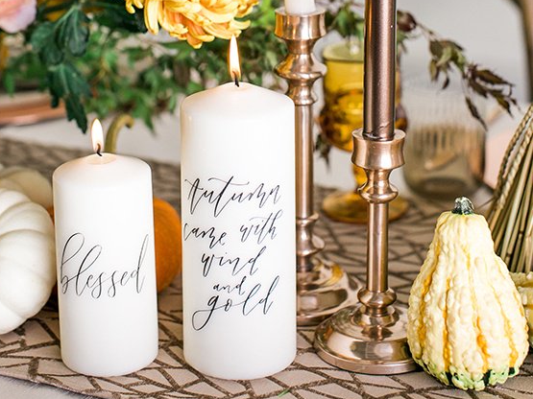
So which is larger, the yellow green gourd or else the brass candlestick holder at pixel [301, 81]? the brass candlestick holder
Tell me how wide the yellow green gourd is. ~2.9 inches
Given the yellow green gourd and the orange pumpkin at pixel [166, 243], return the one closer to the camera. the yellow green gourd
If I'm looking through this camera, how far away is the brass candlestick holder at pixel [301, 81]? ~44.0 inches
